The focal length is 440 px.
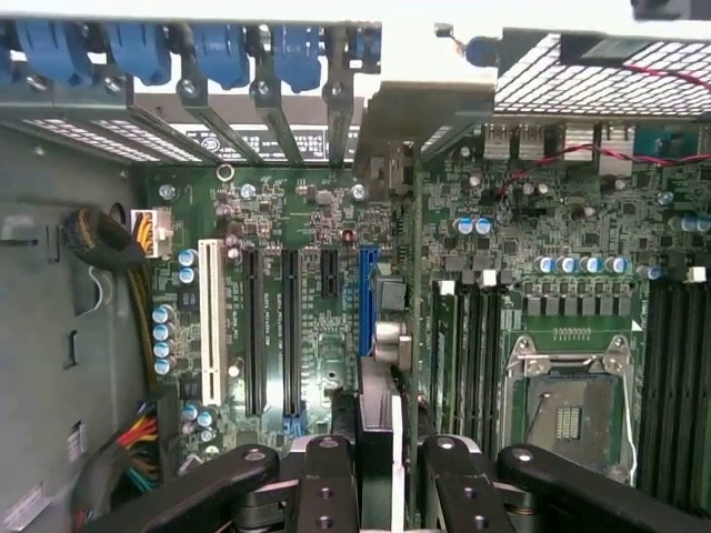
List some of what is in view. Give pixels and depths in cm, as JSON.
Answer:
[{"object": "open processor socket", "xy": [570, 416], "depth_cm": 24.7}]

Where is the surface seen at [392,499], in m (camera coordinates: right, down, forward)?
(0.010, 0.058, 0.111)

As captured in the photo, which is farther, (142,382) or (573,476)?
(142,382)

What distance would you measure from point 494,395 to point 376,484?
0.494 feet

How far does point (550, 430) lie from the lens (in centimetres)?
24.7

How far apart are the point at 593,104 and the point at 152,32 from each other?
17.1 centimetres

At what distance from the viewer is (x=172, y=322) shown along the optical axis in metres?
0.231

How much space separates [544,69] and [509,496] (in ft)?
0.425

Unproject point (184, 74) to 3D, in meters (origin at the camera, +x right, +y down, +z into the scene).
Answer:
(-0.046, -0.053, 0.118)

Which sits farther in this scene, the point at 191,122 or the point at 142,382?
the point at 142,382

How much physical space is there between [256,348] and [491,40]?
0.189m

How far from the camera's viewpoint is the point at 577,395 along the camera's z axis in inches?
9.65

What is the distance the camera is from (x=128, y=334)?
220 millimetres

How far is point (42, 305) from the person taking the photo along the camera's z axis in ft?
0.518

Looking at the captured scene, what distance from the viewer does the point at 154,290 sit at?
0.231m

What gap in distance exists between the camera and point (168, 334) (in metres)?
0.226

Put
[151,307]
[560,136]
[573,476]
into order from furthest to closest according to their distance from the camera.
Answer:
[151,307]
[560,136]
[573,476]

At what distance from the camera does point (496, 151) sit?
8.55 inches
